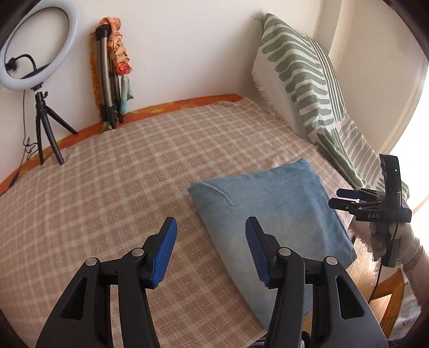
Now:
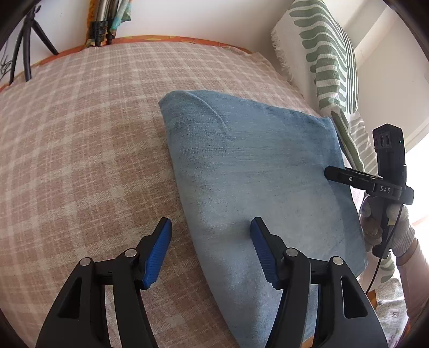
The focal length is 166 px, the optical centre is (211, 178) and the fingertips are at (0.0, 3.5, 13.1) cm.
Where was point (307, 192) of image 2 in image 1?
[290, 222]
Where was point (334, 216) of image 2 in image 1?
[314, 232]
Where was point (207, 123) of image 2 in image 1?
[219, 201]
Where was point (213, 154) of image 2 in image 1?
[226, 218]
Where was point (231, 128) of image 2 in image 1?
[233, 200]
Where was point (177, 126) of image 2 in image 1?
[204, 206]
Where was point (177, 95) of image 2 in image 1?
[198, 185]
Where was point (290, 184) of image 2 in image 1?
[276, 221]
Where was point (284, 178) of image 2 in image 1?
[272, 218]
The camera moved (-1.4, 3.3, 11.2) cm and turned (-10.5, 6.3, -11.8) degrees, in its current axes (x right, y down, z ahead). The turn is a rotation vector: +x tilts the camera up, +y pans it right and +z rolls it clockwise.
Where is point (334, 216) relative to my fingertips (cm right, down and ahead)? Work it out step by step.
Match in image 1: (314, 232)
Lens distortion: too large to triangulate
Depth ≈ 15.9 cm
Right of the camera ≈ 15.2 cm
Down from the camera ≈ 4.6 cm
Offset = (right, down, depth) - fingertips = (15.2, 4.6, 15.9) - (0.0, 3.5, 13.1) = (15.2, 1.1, 2.8) cm
Between the fingers? no
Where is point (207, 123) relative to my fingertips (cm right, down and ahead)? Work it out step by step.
Match in image 1: (219, 201)
Lens distortion: small
Corrected for the turn = (219, 201) rotated by (10.5, -6.3, 11.8) degrees = (199, 170)
Parallax in y = 170 - 123 = 47 px
Pixels from centre = 170 - 178 = -8 px
Depth = (focal length × move down - pixels from centre × move ahead) / parallax = (166 × 3.3 - (-8) × 11.2) / 47 = (547.8 - (-89.6)) / 47 = 637.4 / 47 = 13.6 cm
Right of the camera ≈ -0.4 cm
Down from the camera ≈ -4.8 cm
Offset = (right, down, depth) - fingertips = (-0.4, -4.8, 13.6) - (0.0, 3.5, 13.1) = (-0.4, -8.3, 0.5) cm
Between the fingers? no
